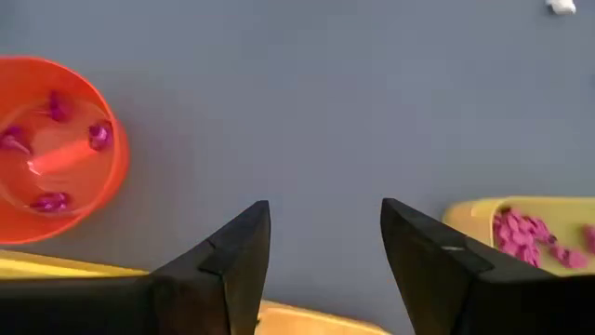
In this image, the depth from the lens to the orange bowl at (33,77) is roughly 21 cm.
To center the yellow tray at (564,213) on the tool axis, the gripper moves 25 cm right and 9 cm down.
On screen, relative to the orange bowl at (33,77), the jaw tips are lower.
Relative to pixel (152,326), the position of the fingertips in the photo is higher.
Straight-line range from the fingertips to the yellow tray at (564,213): 30 cm.
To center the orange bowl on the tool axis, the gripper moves 19 cm left and 4 cm up.
